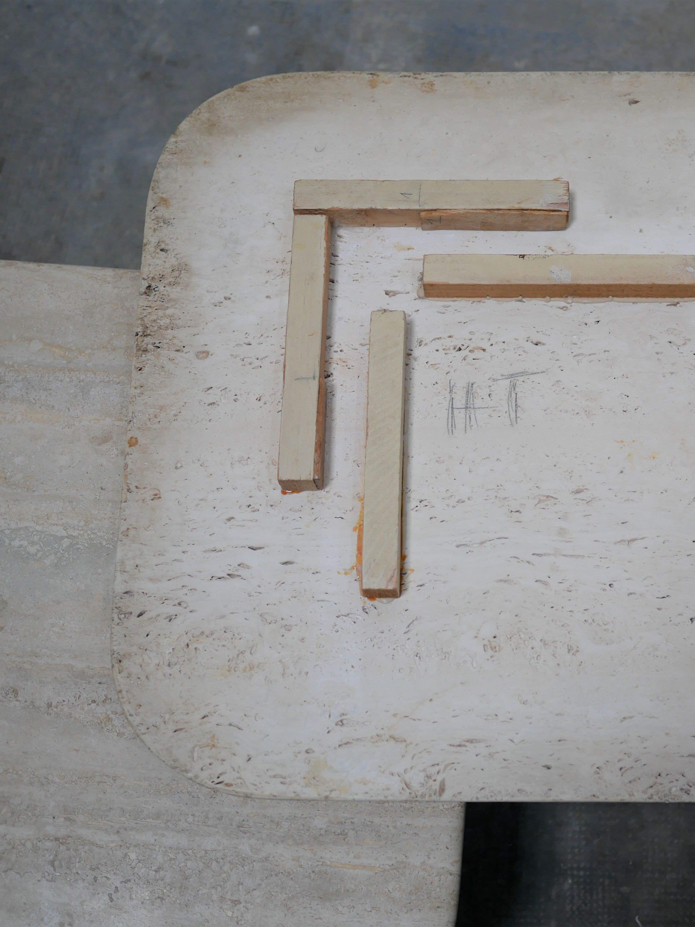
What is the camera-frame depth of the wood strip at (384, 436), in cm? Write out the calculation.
Opposite edges: (386, 310), (381, 596)
Real size across the line of sight ≈ 19.1 cm
Apparent size = √((386 - 381)² + (596 - 310)²) = 286 px
Focal length ≈ 1430 px
Depth = focal length × real size / apparent size = 1430 × 19.1 / 286 = 95.5 cm
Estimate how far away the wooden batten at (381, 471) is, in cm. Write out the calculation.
Opposite edges: (387, 310), (379, 597)
Real size across the line of sight ≈ 19.1 cm
Apparent size = √((387 - 379)² + (597 - 310)²) = 287 px
Depth = focal length × real size / apparent size = 1430 × 19.1 / 287 = 95.2 cm
